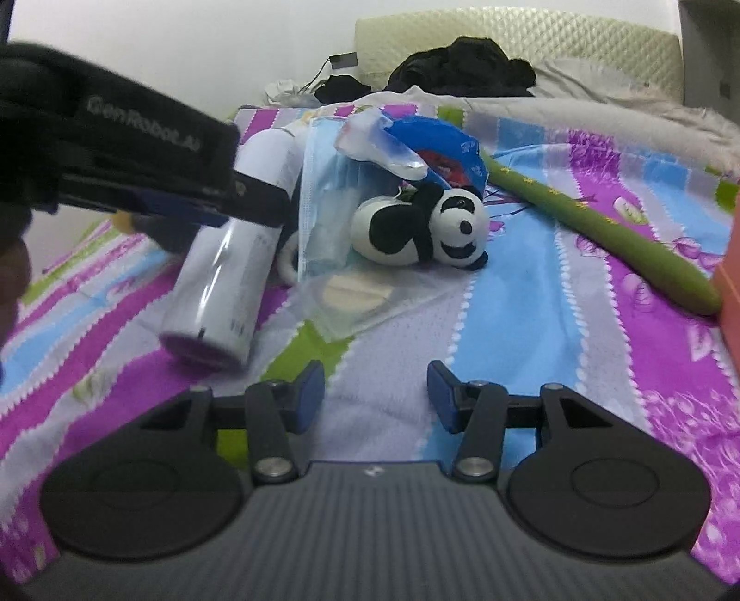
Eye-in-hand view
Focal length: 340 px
quick one: x, y, z of the blue face mask from the camera in centimeters? axes x right, y down, z forward.
(-3.6, -9.7, 31.3)
